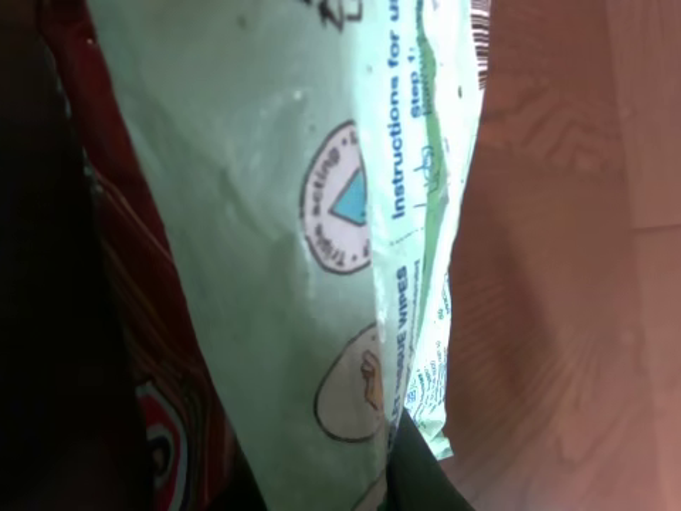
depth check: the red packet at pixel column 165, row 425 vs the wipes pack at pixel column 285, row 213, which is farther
red packet
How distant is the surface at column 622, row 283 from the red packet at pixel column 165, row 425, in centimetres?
53.8
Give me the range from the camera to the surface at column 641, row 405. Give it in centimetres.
53.7
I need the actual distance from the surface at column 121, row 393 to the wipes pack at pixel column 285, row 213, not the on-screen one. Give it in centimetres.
6.2
